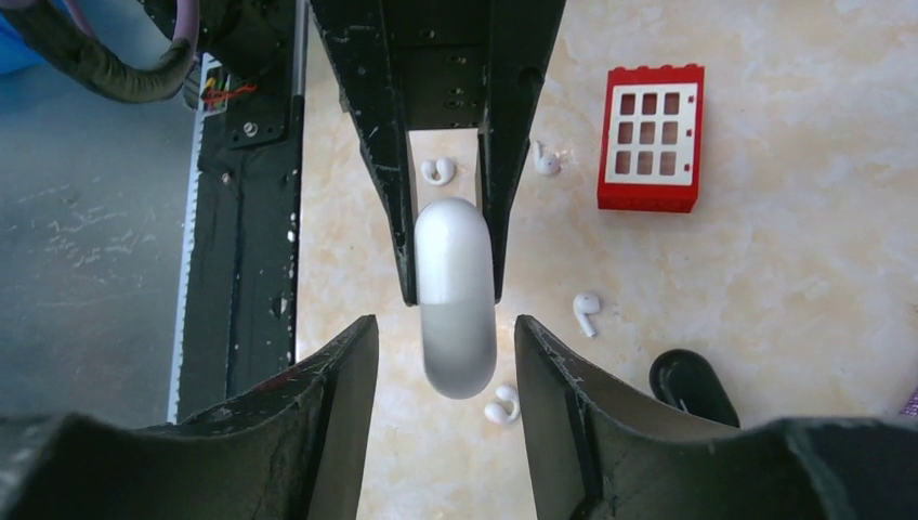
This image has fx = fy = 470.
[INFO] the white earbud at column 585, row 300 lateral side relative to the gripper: right
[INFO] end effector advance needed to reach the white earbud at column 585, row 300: 11.1 centimeters
